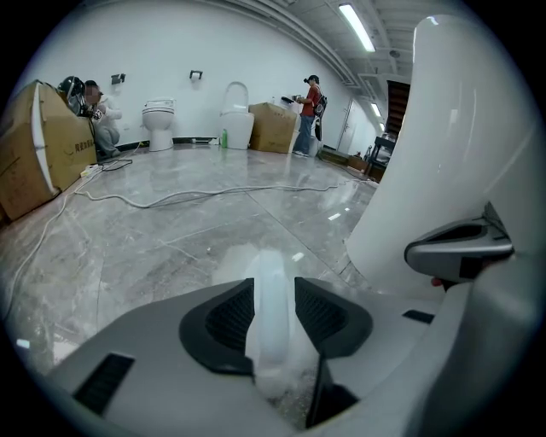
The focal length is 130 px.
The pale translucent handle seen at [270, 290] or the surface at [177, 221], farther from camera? surface at [177, 221]
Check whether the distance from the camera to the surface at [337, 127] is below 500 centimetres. yep
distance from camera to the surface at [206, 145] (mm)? 1453
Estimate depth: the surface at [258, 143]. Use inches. 61.8
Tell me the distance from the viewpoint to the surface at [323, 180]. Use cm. 84.7
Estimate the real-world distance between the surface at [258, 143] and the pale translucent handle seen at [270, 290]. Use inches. 70.4
